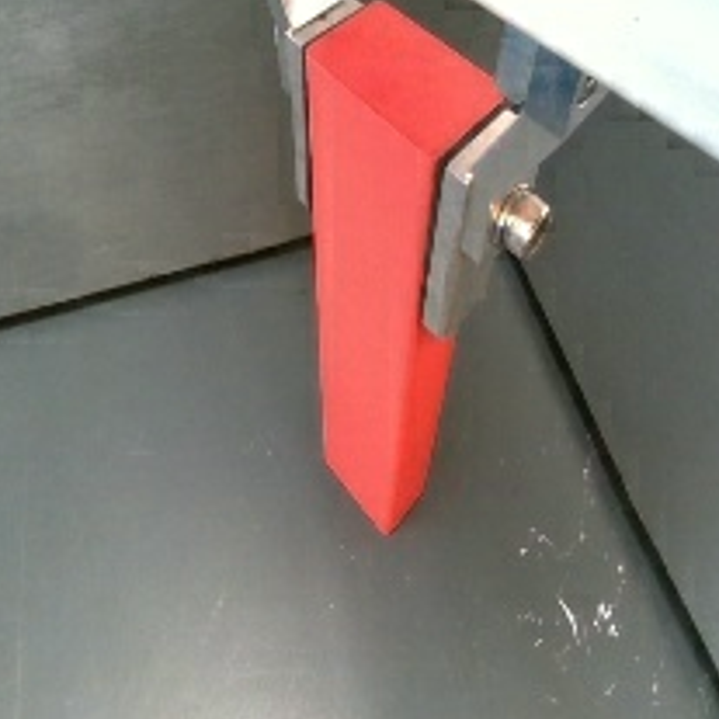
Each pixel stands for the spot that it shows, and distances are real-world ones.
Question: how far between the spot at x=706, y=675 and the spot at x=595, y=269
Answer: 0.134 metres.

Question: Quick one: depth of the spot at x=706, y=675?
Answer: 0.210 metres.

Question: Which of these is closer to the viewer: the spot at x=64, y=43 or the spot at x=366, y=679?
Answer: The spot at x=366, y=679.

Question: What is the distance between the camera and the spot at x=567, y=43?
Answer: 0.074 metres.

Question: Give the depth of the spot at x=432, y=29 relative to the camera.
Answer: 0.286 metres.

Question: Estimate the distance that separates the spot at x=234, y=599 and the spot at x=64, y=43.
Answer: 0.207 metres.

Question: Depth to the spot at x=234, y=599, please.
Answer: 0.218 metres.

